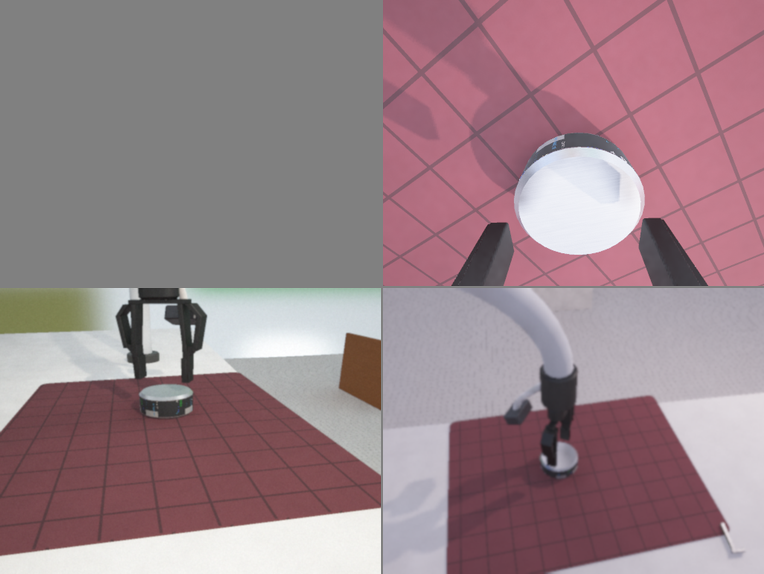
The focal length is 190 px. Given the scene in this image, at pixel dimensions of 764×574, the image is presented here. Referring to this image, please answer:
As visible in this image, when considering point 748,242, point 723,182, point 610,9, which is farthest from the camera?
point 748,242

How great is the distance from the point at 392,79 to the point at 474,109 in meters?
0.053

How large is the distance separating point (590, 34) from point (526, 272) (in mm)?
219

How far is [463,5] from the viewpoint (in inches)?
4.18

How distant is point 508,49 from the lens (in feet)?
0.376

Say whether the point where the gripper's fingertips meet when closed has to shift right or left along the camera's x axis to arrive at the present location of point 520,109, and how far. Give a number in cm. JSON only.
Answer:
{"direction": "left", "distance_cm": 3.8}

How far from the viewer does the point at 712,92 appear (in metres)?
0.126

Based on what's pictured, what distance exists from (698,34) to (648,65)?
0.108ft

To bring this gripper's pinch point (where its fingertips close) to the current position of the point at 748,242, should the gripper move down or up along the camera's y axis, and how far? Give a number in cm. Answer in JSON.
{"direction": "down", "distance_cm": 4.5}

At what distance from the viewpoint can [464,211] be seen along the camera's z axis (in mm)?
160

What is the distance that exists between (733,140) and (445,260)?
0.274 metres

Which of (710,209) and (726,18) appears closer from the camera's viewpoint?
(726,18)

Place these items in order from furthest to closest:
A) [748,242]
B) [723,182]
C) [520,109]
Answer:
[748,242] → [723,182] → [520,109]

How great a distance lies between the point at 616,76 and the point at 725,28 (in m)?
0.069

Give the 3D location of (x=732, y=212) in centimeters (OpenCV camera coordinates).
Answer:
(14.1, 6.2, 16.4)

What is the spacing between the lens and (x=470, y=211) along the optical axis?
0.160m

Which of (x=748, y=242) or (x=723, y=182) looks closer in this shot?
(x=723, y=182)

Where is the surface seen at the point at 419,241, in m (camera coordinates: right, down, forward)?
(-0.142, 0.090, 0.171)

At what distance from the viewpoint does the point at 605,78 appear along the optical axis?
0.399 feet

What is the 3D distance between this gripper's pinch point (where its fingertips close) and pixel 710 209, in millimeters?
134

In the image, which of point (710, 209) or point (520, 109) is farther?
point (710, 209)

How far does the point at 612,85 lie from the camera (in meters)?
0.123

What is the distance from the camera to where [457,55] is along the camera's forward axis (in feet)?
0.379

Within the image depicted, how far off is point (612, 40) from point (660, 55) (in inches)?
1.27

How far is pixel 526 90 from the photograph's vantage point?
12.4 centimetres

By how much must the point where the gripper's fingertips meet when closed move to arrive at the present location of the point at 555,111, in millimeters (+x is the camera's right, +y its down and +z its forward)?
(-14, -72, 28)

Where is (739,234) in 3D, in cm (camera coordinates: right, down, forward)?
(15.6, 8.6, 17.4)
